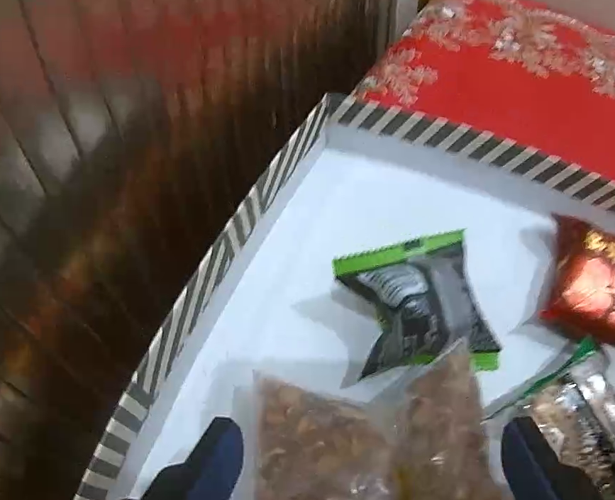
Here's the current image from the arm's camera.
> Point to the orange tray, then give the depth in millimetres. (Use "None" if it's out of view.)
None
> The striped tray at (207, 275) is less than 300 millimetres from camera, true? (Use "None" if it's out of view.)
Yes
> Check whether the point at (416, 362) lies at a greater depth than the point at (330, 143).
No
